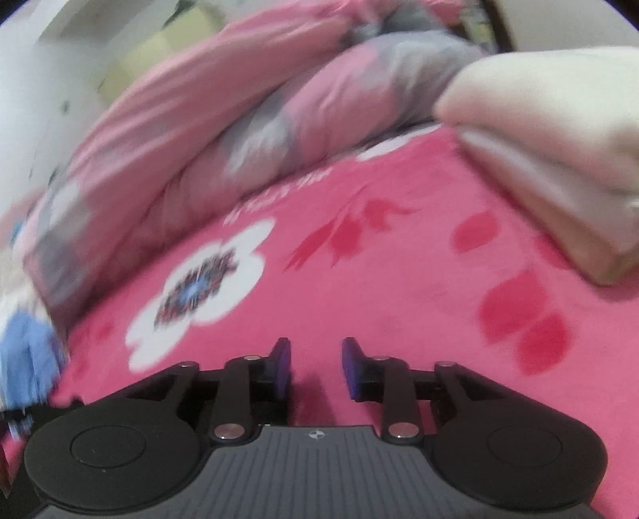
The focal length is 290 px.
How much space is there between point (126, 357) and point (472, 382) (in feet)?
1.251

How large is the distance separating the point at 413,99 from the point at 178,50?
196.8cm

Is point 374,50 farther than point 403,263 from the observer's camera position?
Yes

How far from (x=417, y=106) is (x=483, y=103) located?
0.336 m

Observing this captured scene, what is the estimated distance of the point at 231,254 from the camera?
0.386 metres

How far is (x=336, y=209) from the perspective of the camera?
347 mm

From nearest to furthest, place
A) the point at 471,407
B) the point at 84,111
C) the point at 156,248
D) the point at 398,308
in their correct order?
the point at 471,407
the point at 398,308
the point at 156,248
the point at 84,111

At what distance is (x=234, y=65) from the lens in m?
0.398

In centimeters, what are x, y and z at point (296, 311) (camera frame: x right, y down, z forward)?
(-1.6, 2.9, 23.5)

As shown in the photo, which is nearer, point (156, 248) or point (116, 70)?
point (156, 248)

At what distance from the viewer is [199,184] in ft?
1.667

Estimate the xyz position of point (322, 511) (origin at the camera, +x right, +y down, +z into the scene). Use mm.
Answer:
(1, 38, 37)

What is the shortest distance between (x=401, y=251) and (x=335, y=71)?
0.401 metres

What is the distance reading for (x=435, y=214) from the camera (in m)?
0.253

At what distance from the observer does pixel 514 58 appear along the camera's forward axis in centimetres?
13.6

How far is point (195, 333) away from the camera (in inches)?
10.88

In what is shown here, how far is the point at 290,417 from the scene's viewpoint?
15.3cm
